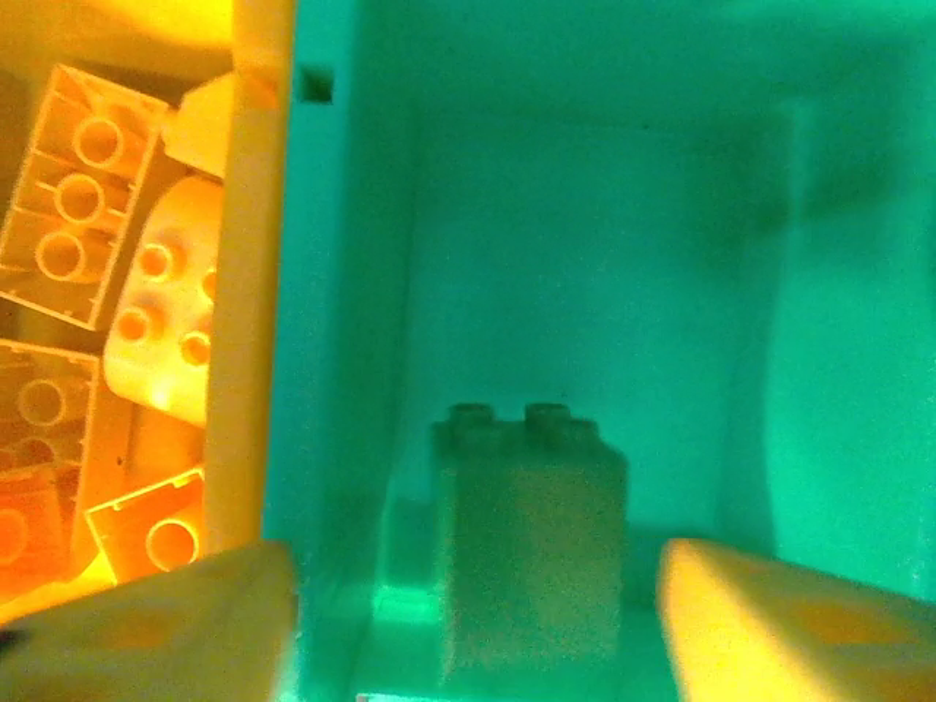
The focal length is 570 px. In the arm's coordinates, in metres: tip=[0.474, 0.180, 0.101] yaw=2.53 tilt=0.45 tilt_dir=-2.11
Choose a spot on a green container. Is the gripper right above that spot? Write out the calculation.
Green container: pixel (648, 215)
Going straight down, the gripper lands at: (478, 569)
Gap right in the image ≈ 0.048 m
Gap up in the image ≈ 0.074 m
Image right, in the arm's axes = (cos(yaw), sin(yaw)) = (cos(2.53), sin(2.53)) = (-0.819, 0.574)
Image up, in the arm's axes = (-sin(yaw), cos(yaw)) = (-0.574, -0.819)
Move = gap right × image right + gap up × image up = 0.048 × (-0.819, 0.574) + 0.074 × (-0.574, -0.819) = (-0.082, -0.033) m
New position = tip + move = (0.474, 0.180) + (-0.082, -0.033) = (0.392, 0.147) m
Distance to move = √((-0.082)² + (-0.033)²) = 0.088 m
Lined up (within 0.02 m)? 0.088 ≥ 0.02, so no
